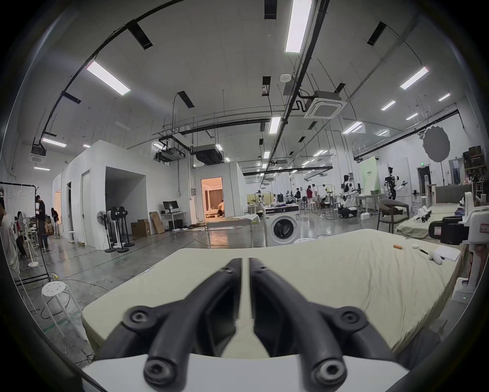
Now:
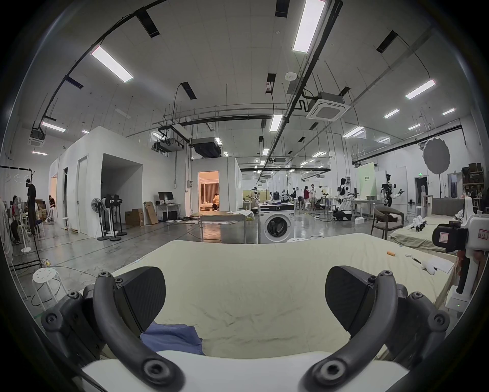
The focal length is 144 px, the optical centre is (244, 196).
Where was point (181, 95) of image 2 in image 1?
[179, 104]
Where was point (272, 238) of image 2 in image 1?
[279, 240]
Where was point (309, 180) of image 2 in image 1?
[312, 179]
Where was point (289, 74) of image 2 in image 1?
[283, 75]
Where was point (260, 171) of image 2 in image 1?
[262, 174]
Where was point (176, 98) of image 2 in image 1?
[174, 107]
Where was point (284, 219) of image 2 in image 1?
[290, 220]
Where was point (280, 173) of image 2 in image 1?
[282, 175]
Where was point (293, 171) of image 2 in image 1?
[295, 171]
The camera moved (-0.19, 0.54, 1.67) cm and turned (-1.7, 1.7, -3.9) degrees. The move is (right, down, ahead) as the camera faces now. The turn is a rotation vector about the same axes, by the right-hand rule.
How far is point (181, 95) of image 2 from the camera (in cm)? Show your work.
In image 1: (179, 104)
Lens distortion: too large to triangulate
Estimated depth ~ 477.3 cm
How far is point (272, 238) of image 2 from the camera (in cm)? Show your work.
In image 1: (279, 240)
Lens distortion: small
Without the rotation = (279, 240) rotated by (1.7, -1.7, 3.9) degrees = (271, 237)
Parallax in x = 271 - 272 = -1 px, too small to triangulate
Estimated depth ~ 233.1 cm
